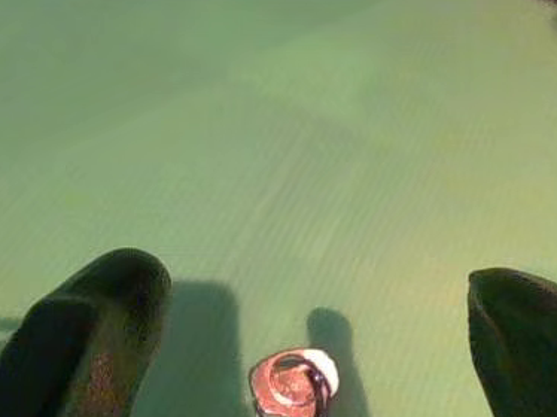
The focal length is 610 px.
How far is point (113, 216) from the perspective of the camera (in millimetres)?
178

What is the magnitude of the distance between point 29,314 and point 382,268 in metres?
0.122

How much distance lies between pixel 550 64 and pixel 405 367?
0.140m

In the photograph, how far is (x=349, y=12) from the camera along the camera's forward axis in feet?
0.777

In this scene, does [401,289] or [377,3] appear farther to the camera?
[377,3]

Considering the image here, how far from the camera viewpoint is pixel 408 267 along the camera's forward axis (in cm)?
18.1

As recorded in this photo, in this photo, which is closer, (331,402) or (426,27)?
(331,402)

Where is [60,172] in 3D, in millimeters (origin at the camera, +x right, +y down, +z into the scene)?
(-67, -11, 184)

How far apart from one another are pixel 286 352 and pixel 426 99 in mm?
108

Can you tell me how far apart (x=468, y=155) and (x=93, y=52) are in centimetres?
13.3

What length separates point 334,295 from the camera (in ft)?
0.567

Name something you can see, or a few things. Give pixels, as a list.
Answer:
- ring [301,413]

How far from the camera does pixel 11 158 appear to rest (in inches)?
7.25

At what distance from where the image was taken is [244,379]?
157 mm

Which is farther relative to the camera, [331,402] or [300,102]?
[300,102]

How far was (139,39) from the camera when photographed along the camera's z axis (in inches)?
8.51

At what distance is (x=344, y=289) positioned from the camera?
0.573 feet

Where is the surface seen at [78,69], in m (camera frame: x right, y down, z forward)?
(-0.068, -0.047, 0.206)
